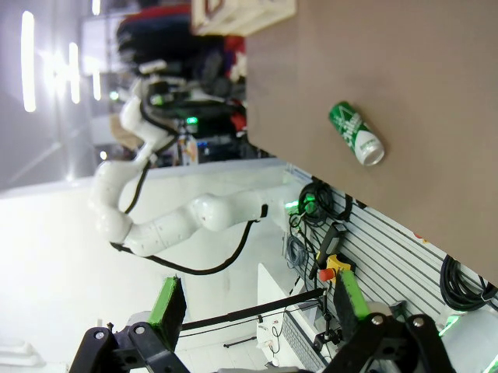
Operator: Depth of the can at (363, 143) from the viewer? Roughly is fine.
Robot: roughly 44 cm
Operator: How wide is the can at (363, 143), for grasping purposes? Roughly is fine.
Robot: roughly 4 cm
